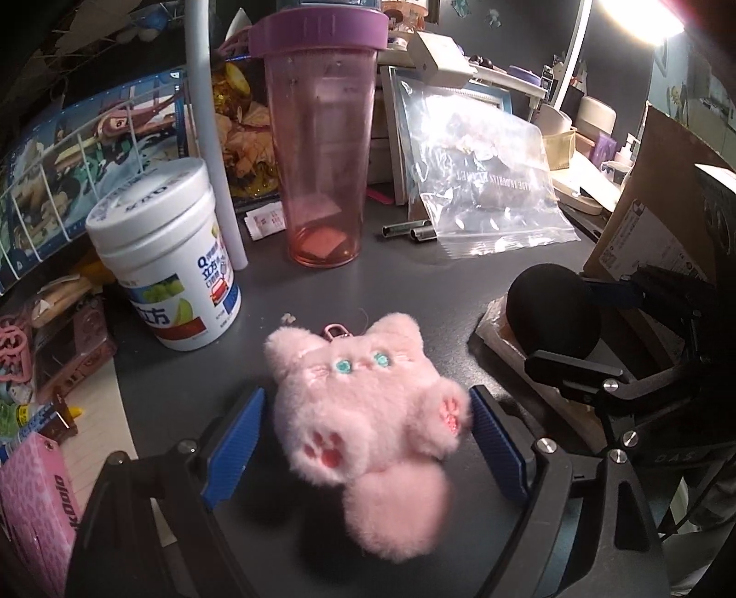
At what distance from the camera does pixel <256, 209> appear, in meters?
Approximately 0.244 meters.
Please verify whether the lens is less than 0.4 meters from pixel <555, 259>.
yes
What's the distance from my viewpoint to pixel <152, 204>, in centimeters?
It's roughly 8.3 centimeters from the lens.
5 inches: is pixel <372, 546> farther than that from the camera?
no
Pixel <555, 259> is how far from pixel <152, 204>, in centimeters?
Close to 30.6 centimeters.
